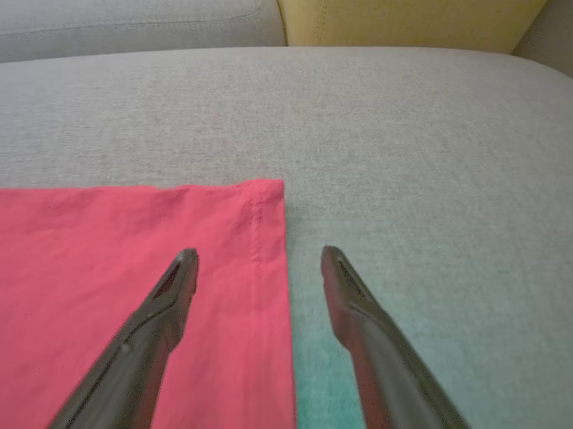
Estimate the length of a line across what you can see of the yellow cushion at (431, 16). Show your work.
True span ≈ 31.8 cm
Opposite edges: (283, 16), (534, 16)
Span in pixels = 534 − 283 = 251 px
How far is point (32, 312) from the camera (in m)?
0.14
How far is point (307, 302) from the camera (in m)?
0.14
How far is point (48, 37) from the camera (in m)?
0.38
